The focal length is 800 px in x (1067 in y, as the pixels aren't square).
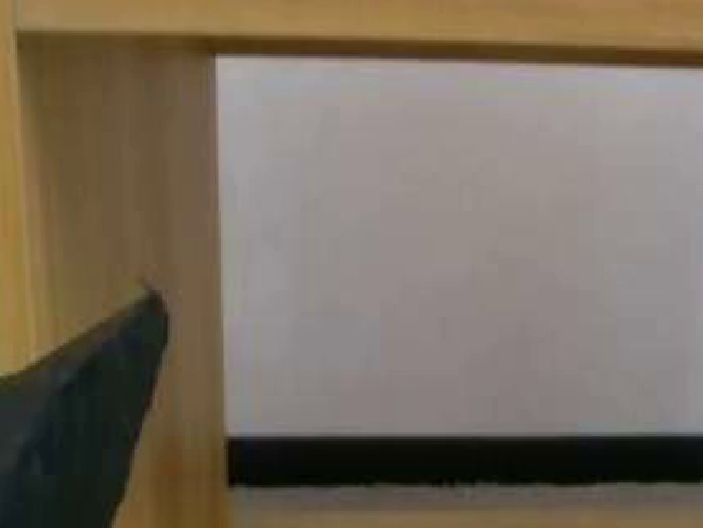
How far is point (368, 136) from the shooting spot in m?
0.898

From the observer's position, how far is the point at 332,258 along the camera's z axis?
91.7 centimetres

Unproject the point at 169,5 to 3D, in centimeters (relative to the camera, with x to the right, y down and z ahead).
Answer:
(-5.7, -6.0, 26.1)

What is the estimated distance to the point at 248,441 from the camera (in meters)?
0.943

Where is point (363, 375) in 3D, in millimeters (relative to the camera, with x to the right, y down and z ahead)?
(16, 98, 935)

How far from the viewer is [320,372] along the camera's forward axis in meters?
0.934

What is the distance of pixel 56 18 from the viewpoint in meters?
0.264

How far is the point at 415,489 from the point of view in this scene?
0.943 meters

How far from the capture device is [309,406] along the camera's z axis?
0.940m

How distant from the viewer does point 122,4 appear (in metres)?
0.262

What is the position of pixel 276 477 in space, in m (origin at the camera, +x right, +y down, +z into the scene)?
(-0.088, 0.191, 0.950)

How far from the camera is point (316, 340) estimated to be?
93.0 cm
